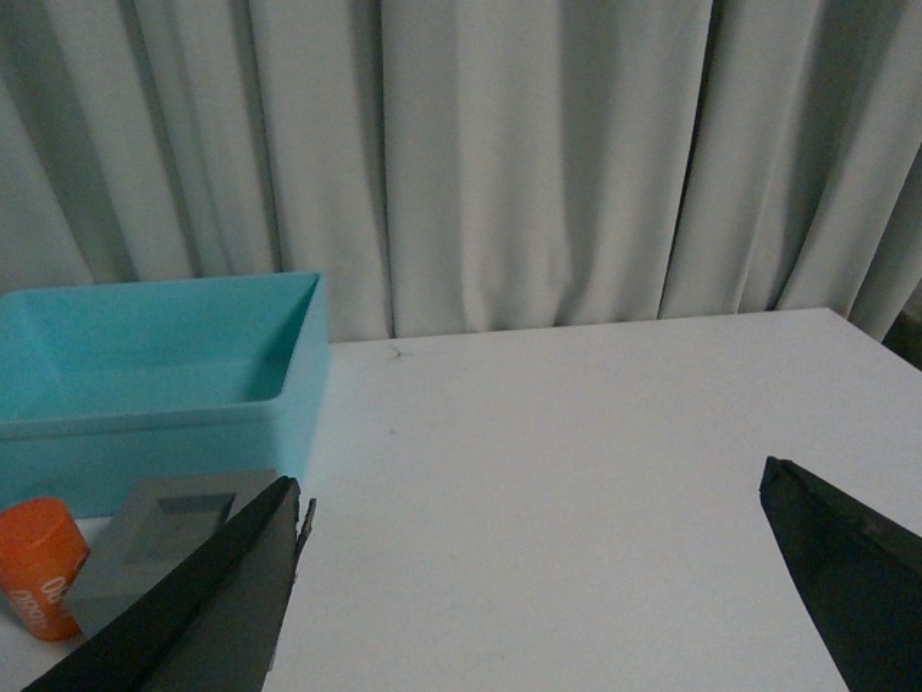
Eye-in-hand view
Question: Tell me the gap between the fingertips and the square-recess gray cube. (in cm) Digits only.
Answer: 34.0

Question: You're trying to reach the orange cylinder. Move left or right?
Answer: left

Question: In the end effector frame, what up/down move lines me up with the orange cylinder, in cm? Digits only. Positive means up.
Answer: -19.7

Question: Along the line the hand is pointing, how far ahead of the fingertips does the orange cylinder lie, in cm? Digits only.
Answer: 15.6

